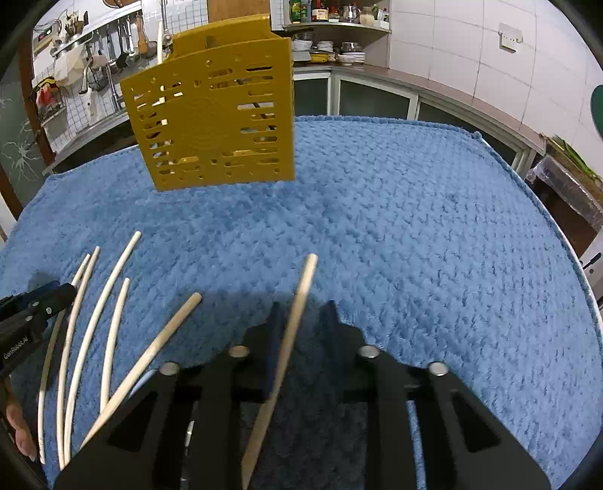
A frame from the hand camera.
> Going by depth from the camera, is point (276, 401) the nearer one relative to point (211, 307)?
yes
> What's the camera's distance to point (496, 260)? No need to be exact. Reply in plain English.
Close to 14cm.
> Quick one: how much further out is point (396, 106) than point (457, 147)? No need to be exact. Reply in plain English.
Approximately 56cm.
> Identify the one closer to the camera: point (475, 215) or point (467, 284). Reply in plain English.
It looks like point (467, 284) is nearer.
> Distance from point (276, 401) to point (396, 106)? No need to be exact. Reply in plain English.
The distance is about 111cm.
